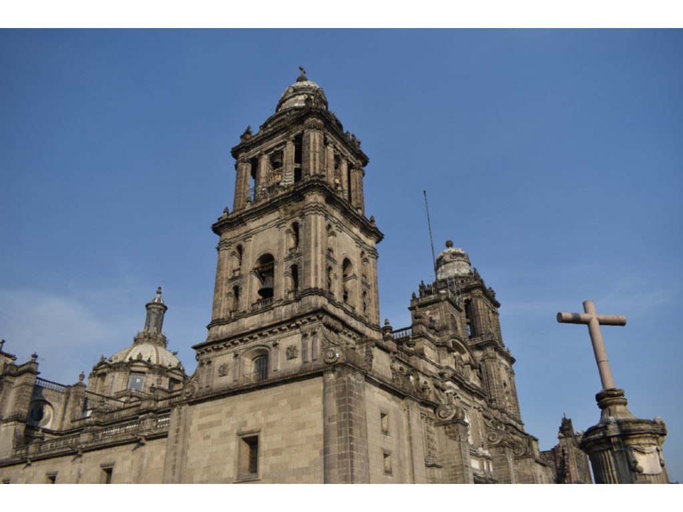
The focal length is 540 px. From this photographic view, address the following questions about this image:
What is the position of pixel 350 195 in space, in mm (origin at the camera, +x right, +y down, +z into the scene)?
(625, -4386, 38968)

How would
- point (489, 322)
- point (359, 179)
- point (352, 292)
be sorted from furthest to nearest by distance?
point (489, 322) > point (359, 179) > point (352, 292)

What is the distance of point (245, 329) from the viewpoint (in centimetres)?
3061

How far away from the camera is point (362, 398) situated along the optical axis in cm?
2525

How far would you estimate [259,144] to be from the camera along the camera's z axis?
3885 centimetres

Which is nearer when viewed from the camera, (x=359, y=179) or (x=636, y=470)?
(x=636, y=470)

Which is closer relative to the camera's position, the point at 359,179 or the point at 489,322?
the point at 359,179

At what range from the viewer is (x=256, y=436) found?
2655cm

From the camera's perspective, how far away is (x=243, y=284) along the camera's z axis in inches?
1293

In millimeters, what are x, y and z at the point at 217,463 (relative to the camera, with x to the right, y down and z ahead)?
(-6233, 10418, 27114)

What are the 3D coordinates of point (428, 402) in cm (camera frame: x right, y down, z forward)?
(545, 915, 3365)

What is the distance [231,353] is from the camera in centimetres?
3033

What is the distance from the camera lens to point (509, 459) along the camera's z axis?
4281 centimetres

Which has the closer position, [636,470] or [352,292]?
[636,470]

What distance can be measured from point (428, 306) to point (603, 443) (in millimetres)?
37627

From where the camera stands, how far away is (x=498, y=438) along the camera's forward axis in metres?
43.8

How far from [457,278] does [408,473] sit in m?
39.0

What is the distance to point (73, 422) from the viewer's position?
47.4 m

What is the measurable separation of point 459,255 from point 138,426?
43.9 m

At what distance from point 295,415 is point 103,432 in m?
16.5

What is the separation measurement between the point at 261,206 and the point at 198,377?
11.1 metres

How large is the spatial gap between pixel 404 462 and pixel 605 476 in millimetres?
16336

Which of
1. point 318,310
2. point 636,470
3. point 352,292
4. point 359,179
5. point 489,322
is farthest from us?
point 489,322
